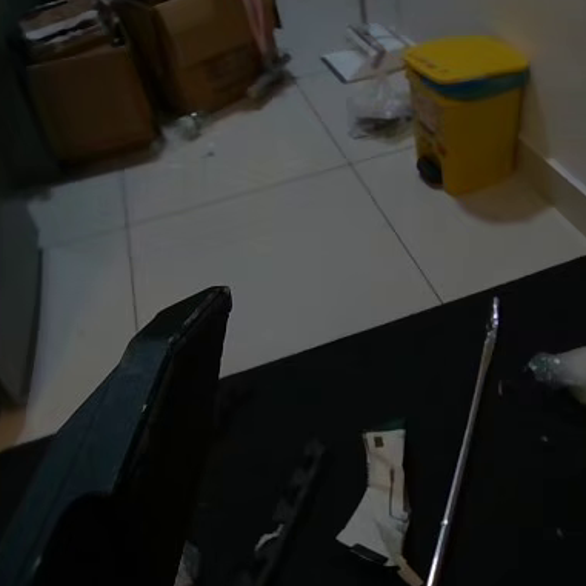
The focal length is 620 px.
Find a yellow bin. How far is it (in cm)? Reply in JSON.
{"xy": [468, 82], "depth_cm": 116.1}
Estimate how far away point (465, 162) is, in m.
1.285
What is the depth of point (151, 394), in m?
0.074
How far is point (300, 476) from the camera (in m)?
0.830
